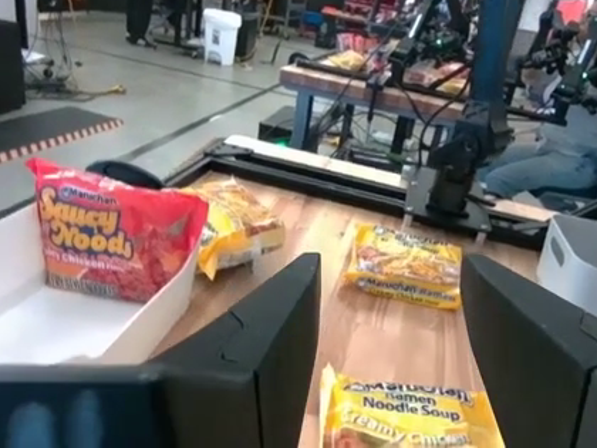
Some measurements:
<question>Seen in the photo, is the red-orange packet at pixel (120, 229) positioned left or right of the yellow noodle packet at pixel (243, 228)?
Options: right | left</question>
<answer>left</answer>
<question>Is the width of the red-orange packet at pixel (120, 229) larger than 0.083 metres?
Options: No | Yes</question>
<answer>Yes</answer>
